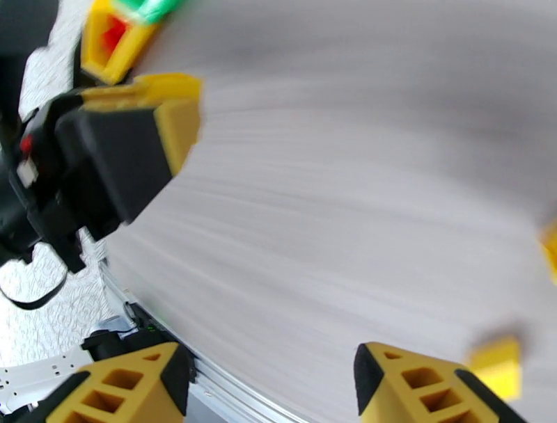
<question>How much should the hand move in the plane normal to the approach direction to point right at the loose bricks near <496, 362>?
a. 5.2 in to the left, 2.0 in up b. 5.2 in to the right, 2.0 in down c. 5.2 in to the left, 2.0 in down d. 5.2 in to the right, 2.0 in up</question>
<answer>b</answer>
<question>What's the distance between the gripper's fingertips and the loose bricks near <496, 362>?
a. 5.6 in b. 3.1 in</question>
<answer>a</answer>
